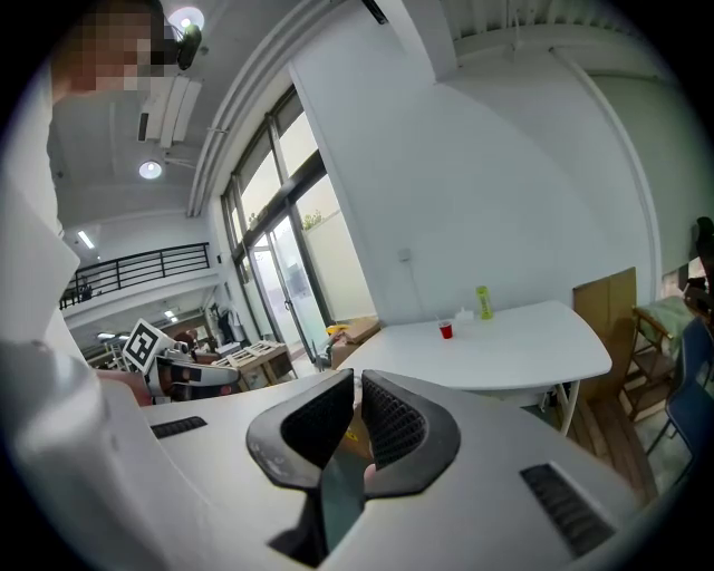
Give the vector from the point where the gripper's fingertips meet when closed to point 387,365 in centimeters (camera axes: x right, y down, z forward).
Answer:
(14.9, 33.1, 65.5)

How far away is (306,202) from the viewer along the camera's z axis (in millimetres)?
2008

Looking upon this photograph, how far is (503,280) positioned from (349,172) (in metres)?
1.371

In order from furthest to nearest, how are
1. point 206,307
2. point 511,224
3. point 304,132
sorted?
1. point 206,307
2. point 304,132
3. point 511,224

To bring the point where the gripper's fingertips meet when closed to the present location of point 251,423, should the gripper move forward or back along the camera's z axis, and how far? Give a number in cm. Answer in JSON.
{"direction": "back", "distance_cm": 6.2}

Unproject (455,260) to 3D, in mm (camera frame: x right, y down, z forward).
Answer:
(625, -160, 988)

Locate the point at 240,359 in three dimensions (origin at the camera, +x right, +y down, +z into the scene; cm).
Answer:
(-83.7, 52.9, 100.5)

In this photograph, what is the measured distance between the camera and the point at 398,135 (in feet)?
3.170

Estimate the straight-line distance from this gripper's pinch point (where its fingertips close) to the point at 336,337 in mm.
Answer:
1634

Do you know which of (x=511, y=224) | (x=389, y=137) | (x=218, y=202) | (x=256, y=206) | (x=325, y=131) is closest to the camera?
(x=511, y=224)

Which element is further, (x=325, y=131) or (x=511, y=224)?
(x=325, y=131)

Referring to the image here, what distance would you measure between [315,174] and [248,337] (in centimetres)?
334.2

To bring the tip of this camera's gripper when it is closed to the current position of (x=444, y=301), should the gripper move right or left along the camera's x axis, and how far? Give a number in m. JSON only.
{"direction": "right", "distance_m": 0.598}

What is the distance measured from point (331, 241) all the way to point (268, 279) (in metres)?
1.640

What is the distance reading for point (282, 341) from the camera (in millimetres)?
2875

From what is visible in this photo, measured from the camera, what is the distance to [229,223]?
10.964 feet

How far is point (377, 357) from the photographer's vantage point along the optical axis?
87.1cm

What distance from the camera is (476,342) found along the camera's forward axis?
0.634 metres

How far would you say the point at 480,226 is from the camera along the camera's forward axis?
864mm

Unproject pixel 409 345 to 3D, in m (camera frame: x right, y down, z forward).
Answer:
(0.284, 0.328, 0.875)

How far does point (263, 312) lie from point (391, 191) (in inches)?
119.79

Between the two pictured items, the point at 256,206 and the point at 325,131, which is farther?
the point at 256,206

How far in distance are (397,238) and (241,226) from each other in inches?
126.75

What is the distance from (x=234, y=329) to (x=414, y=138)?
401.1 centimetres

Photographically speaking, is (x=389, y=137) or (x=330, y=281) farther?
(x=330, y=281)

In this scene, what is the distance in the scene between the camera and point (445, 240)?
3.270 ft

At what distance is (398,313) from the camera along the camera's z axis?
1.277m
